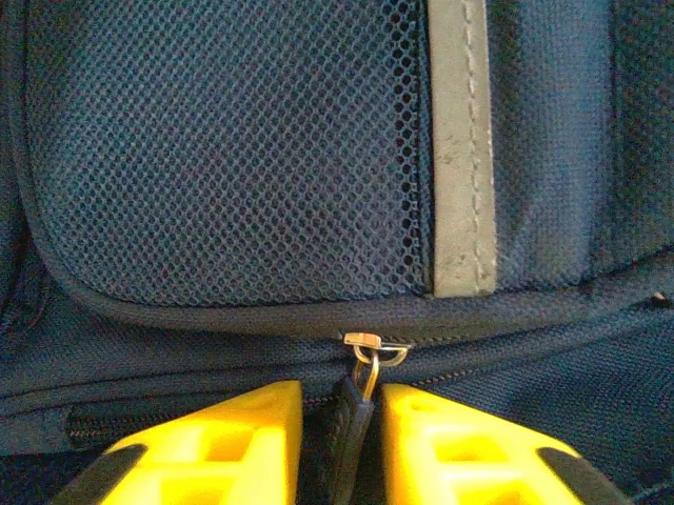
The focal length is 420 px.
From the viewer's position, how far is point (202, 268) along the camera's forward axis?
7.7 centimetres

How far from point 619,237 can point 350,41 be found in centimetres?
5.8

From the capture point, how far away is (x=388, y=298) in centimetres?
7.0

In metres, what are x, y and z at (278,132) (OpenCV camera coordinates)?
(-0.010, -0.022, 0.074)

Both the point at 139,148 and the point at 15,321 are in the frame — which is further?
the point at 15,321

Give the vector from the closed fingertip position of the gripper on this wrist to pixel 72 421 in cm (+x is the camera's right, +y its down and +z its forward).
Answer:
(-6.4, 0.5, 0.4)

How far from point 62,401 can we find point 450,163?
0.101 metres

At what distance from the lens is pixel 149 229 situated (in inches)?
3.14

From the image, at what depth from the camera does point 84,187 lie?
83 mm

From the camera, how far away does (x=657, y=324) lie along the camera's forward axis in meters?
0.088

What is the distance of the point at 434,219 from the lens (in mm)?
69

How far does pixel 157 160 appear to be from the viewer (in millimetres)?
79

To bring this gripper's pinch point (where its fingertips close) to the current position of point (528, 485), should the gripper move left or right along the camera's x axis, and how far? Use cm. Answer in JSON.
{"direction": "right", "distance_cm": 2.6}

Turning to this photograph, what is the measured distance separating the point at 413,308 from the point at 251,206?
0.109 feet

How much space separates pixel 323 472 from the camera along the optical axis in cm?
9.0

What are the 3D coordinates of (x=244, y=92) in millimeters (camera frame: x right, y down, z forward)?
(-17, -30, 76)

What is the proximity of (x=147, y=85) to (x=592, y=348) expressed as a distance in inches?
4.17

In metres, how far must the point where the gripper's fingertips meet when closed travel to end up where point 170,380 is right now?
0.039

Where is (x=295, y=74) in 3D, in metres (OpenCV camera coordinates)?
(-0.007, -0.032, 0.074)

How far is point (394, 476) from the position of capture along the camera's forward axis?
7.7cm

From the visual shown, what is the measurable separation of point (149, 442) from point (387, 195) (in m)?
0.055

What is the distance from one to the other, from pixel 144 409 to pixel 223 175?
0.198 feet

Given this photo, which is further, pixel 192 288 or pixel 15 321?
pixel 15 321
